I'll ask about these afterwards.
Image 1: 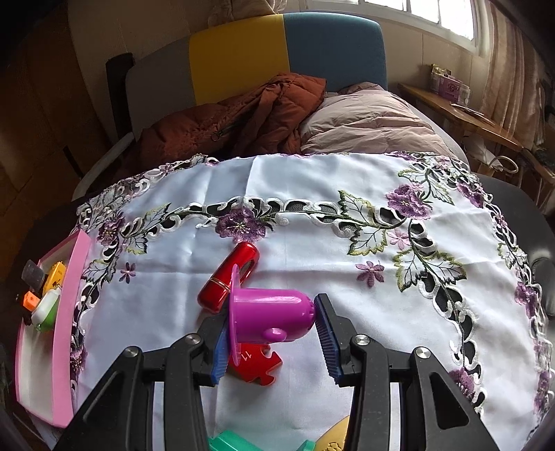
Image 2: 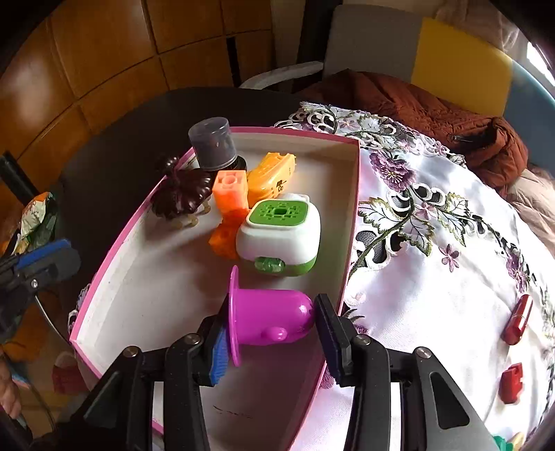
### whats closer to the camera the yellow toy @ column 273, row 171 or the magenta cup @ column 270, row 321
the magenta cup

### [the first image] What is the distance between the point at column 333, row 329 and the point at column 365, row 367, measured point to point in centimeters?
around 2.6 centimeters

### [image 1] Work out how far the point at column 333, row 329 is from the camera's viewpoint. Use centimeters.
around 8.6 centimeters

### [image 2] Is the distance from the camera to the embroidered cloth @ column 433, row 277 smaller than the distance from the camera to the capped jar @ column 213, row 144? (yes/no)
yes

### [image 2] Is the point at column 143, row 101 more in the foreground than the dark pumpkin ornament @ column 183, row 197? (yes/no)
no

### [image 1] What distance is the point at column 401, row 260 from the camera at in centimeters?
around 18.9 centimeters

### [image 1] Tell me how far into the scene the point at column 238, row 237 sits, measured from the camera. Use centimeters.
around 22.6 centimeters

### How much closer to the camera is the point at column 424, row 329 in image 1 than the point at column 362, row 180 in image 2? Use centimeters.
6.7 centimeters

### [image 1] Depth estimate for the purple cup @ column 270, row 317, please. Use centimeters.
around 9.7 centimeters

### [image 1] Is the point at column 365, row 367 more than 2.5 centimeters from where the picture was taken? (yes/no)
yes

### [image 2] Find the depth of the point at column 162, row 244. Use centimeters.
around 18.5 centimeters

